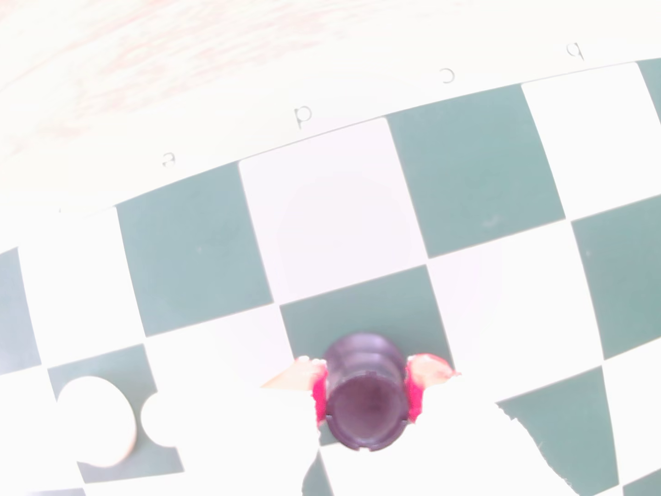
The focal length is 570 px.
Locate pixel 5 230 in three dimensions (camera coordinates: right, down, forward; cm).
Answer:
(-10.3, -0.6, 14.9)

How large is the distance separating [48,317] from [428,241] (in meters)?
0.109

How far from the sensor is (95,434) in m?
0.133

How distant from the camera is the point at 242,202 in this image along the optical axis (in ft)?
0.464

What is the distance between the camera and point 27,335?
0.479 ft

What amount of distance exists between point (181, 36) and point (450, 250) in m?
0.096

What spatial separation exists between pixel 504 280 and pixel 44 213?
0.130 meters

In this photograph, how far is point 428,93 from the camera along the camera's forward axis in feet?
0.455

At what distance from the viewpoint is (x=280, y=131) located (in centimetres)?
14.2

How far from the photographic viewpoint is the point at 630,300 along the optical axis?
129 mm

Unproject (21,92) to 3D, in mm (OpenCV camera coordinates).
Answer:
(-104, -52, 153)

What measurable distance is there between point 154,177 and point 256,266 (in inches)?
1.48

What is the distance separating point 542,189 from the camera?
0.134m

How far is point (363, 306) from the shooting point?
13.6 cm

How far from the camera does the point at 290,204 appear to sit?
0.459 feet

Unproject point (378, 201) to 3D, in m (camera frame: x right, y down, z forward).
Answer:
(0.012, -0.011, 0.138)

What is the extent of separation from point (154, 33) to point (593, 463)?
0.173m

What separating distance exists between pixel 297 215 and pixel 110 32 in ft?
0.280
